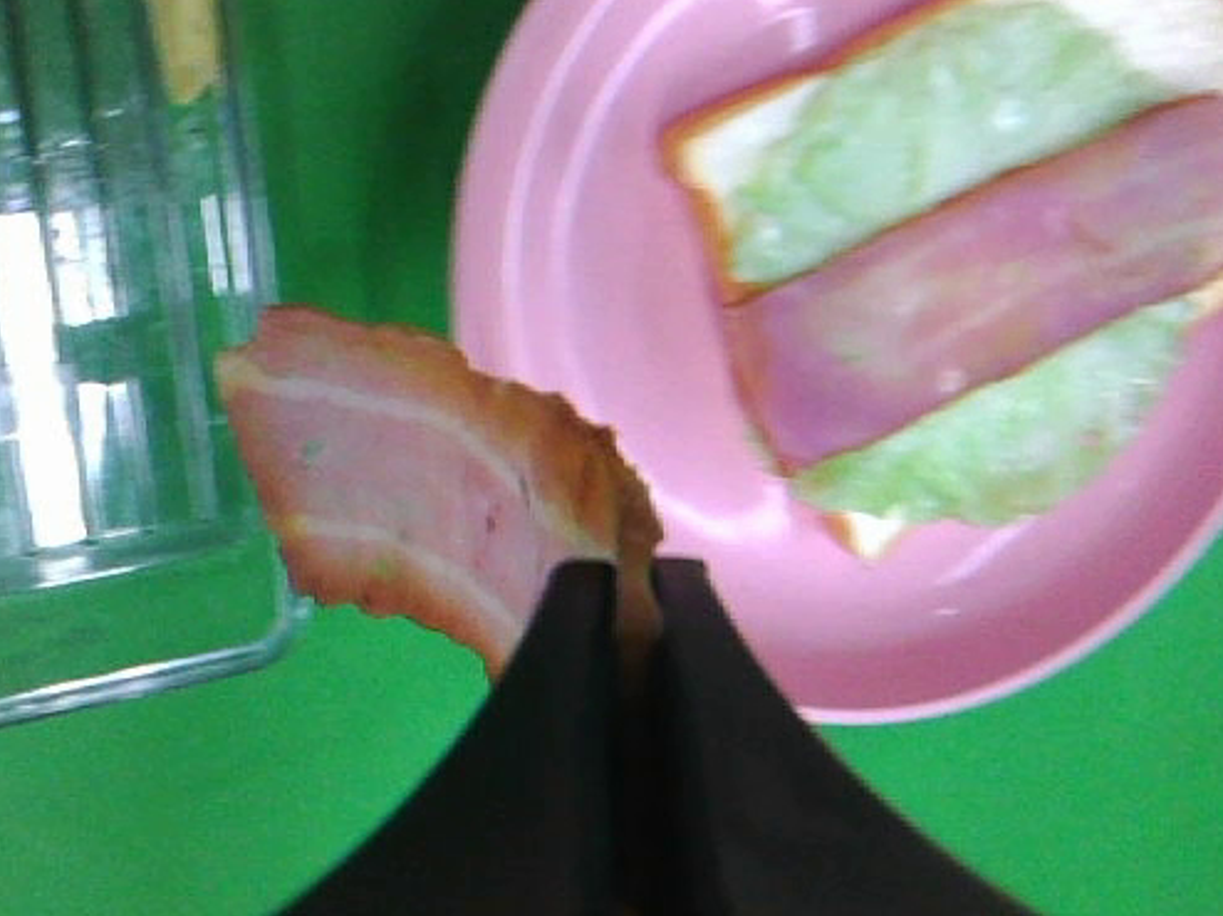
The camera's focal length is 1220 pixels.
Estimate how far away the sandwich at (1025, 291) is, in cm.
28.4
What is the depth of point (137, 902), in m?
0.262
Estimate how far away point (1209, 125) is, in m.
0.268
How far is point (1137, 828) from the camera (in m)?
0.343
